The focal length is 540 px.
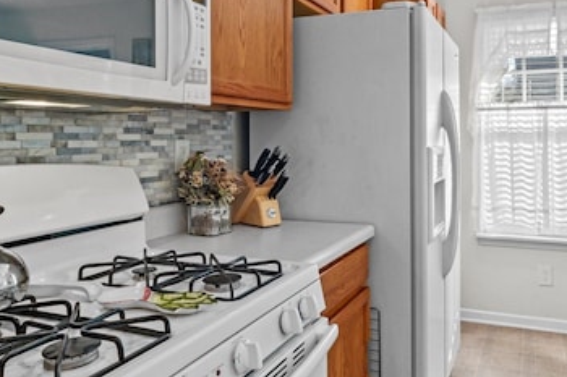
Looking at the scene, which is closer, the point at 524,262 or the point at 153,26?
the point at 153,26

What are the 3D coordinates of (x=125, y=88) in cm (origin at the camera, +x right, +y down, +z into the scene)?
(-34, -22, 122)

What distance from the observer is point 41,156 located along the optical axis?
148 cm

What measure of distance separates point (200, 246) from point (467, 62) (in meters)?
2.47

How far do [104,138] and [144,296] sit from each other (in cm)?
68

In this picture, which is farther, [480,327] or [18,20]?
[480,327]

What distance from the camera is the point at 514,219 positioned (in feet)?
11.0

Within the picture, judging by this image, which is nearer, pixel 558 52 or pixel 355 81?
pixel 355 81

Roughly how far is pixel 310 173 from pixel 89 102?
38.5 inches

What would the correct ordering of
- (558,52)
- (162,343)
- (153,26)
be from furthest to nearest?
(558,52) → (153,26) → (162,343)

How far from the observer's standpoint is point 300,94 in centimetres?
216

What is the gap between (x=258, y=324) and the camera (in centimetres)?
109

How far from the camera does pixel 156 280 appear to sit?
1.25m

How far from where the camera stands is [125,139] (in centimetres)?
175

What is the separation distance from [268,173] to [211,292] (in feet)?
3.37

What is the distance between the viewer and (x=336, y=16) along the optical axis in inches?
81.5

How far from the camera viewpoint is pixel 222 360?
965 millimetres

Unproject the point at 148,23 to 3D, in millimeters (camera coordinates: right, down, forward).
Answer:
(-304, -378, 1278)

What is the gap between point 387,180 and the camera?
6.59 ft

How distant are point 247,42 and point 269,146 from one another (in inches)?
22.2

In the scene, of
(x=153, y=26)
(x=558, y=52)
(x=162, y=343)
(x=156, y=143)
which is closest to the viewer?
(x=162, y=343)

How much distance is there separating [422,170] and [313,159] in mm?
439

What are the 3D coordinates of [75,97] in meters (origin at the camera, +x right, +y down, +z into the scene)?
(-0.46, -0.20, 1.27)
